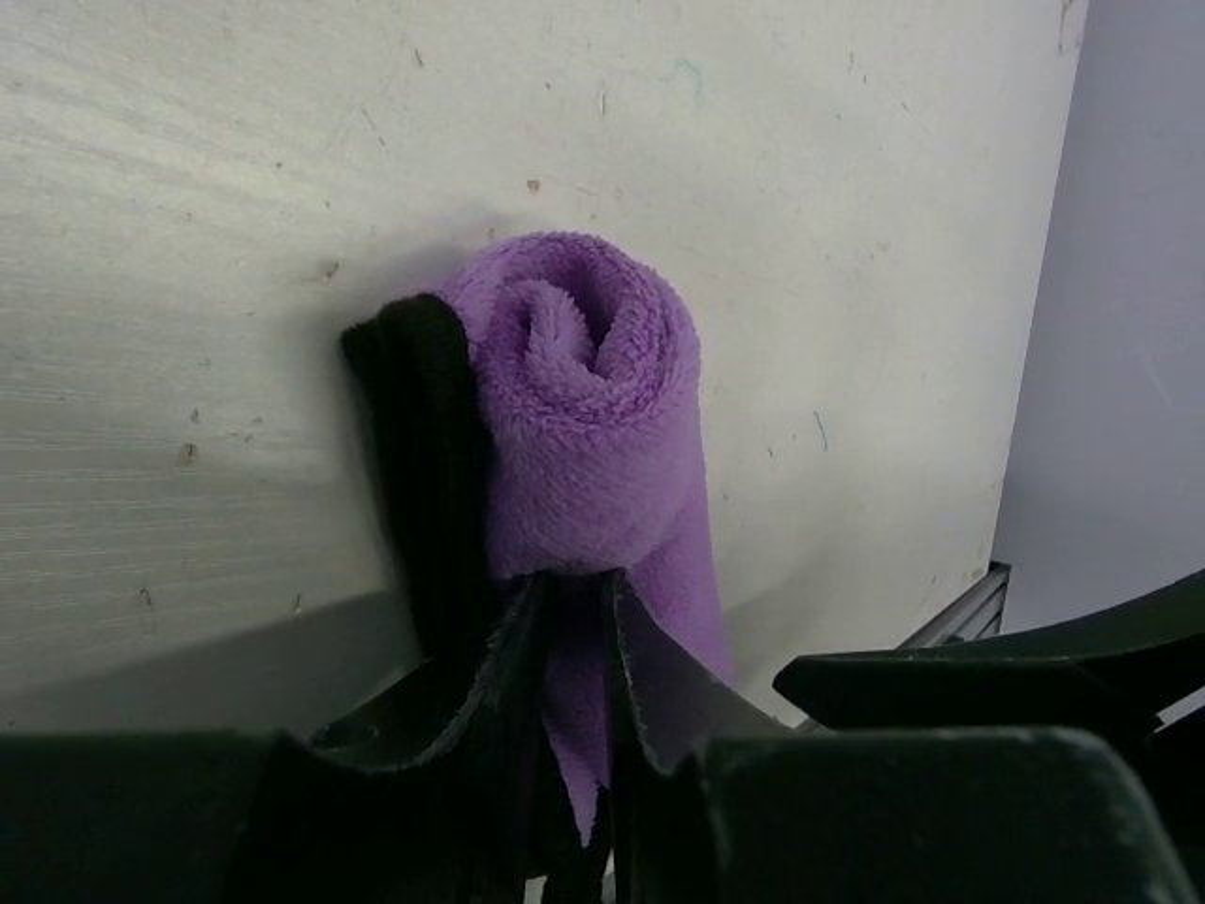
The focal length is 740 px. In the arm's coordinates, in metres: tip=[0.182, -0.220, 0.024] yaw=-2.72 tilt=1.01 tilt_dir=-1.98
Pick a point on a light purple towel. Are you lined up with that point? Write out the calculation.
Light purple towel: pixel (584, 343)
Spot straight below the gripper: (503, 554)
Error right in the picture: about -0.007 m, after correcting for the viewing angle (in raw pixels, the point is right of the landing spot)
Error up in the picture: about 0.047 m
Picture right, in the arm's axes = (cos(yaw), sin(yaw)) = (cos(-2.72), sin(-2.72)) = (-0.912, -0.409)
Picture up, in the arm's axes = (-sin(yaw), cos(yaw)) = (0.409, -0.912)
Move = error right * picture right + error up * picture up = -0.007 * (-0.912, -0.409) + 0.047 * (0.409, -0.912) = (0.026, -0.040) m
New position = tip + move = (0.182, -0.220) + (0.026, -0.040) = (0.208, -0.260) m
Distance to move = sqrt(0.026^2 + (-0.040)^2) = 0.048 m
Lined up (within 0.02 m)? 0.048 >= 0.02, so no
